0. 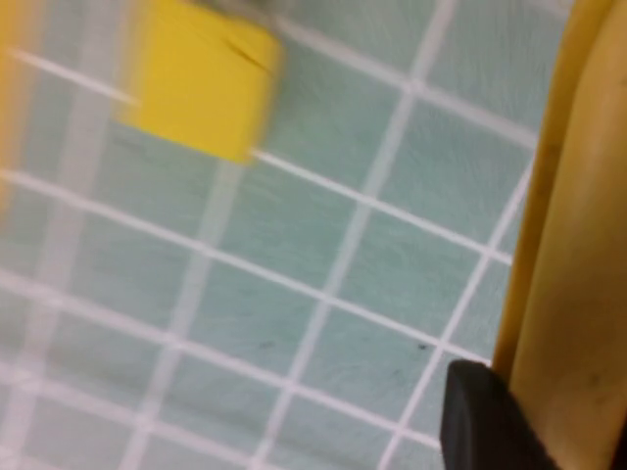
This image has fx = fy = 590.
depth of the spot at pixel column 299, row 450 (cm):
24.9
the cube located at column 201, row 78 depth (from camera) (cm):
17.6
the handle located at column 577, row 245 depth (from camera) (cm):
9.3
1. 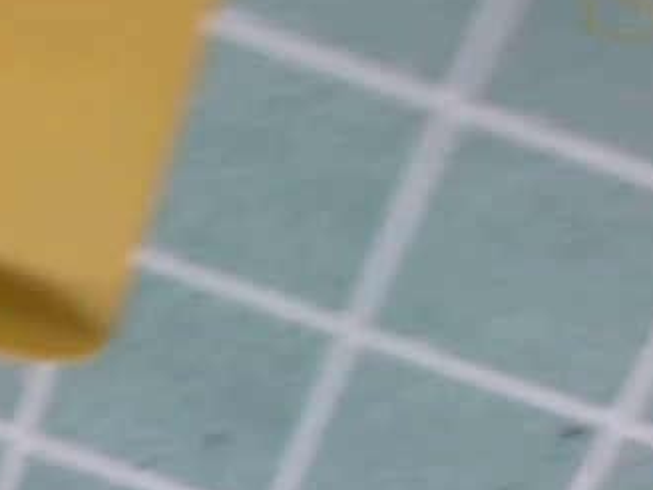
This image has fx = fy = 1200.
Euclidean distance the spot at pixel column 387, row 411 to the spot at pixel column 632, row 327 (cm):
4.3
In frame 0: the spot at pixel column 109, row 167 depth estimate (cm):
21.1
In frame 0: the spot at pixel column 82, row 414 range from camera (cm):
24.6
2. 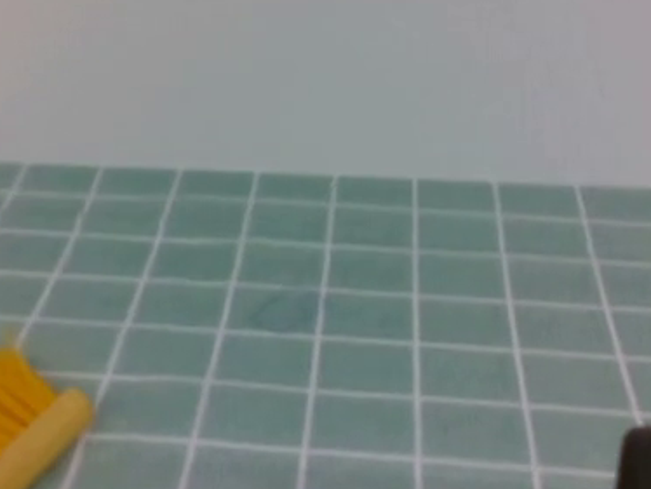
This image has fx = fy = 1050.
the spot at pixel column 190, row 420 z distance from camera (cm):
45.7
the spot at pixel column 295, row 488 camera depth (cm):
42.9
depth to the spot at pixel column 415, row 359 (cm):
49.7
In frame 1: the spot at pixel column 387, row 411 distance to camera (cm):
21.4
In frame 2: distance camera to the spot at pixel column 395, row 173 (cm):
62.5
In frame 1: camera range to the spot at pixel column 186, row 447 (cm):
21.7
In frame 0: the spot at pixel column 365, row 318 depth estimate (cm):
23.0
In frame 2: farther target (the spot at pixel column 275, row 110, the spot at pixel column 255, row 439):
spot at pixel column 275, row 110
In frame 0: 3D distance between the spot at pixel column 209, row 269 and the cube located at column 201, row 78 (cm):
7.6
